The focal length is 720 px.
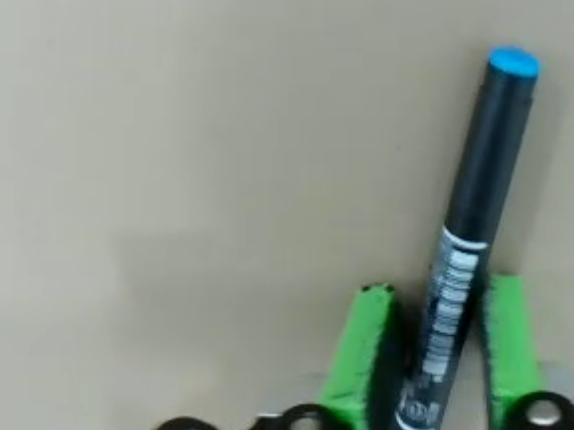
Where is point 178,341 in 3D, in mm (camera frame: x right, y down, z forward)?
(-25, 29, 163)

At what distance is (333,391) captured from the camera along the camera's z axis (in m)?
0.113

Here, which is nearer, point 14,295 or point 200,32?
point 200,32

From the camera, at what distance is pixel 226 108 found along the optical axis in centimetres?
13.1

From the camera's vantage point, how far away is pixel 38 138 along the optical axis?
139 millimetres

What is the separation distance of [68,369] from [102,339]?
0.052ft

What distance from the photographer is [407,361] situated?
0.507ft

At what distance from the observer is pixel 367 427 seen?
10.9 cm

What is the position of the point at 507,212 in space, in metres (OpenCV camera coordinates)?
(0.043, 0.000, 0.136)

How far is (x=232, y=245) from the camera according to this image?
14.7 cm

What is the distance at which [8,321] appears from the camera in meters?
0.167

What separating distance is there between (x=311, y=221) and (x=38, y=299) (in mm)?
69

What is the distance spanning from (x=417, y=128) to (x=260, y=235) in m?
0.039

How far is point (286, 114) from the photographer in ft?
0.427

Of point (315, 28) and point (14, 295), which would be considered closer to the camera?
point (315, 28)

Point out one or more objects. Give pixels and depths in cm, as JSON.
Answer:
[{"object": "black pen", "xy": [475, 178], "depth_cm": 12.4}, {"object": "white label", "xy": [443, 275], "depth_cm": 13.5}]

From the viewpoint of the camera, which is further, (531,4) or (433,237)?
(433,237)
